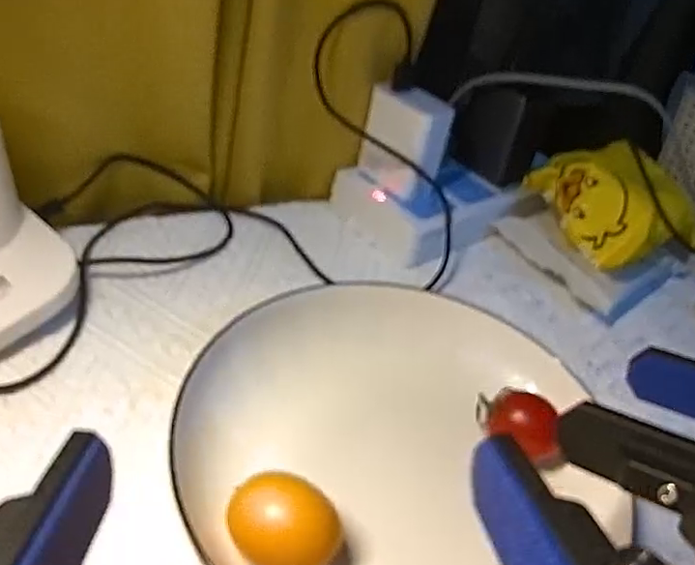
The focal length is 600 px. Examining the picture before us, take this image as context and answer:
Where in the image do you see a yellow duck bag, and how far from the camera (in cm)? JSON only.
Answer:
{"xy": [610, 208], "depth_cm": 33.9}

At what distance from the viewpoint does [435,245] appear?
0.340m

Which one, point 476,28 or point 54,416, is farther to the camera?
point 476,28

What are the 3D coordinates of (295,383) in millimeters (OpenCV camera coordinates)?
(-21, 41, 240)

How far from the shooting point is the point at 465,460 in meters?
0.234

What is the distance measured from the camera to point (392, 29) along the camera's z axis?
1.000 feet

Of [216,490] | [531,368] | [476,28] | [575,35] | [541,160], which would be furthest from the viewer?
[575,35]

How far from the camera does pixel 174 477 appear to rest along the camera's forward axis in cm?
17.0

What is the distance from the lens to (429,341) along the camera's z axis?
26.9cm

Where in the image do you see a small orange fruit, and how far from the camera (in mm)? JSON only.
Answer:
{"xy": [283, 527], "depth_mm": 164}

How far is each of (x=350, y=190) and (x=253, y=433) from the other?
0.607ft

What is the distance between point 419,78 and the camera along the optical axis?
1.257 feet

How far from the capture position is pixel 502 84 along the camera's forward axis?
0.352 metres

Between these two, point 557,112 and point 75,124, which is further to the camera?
point 557,112

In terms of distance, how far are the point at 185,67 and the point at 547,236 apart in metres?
0.239

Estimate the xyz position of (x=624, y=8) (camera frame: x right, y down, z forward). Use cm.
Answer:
(29.6, -28.4, 52.3)

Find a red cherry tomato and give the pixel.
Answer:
[524, 421]

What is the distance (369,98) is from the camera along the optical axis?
13.14 inches

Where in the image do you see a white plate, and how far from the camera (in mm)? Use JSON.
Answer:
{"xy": [389, 363], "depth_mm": 262}

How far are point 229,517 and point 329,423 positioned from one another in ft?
0.234

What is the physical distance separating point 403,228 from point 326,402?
0.130 meters
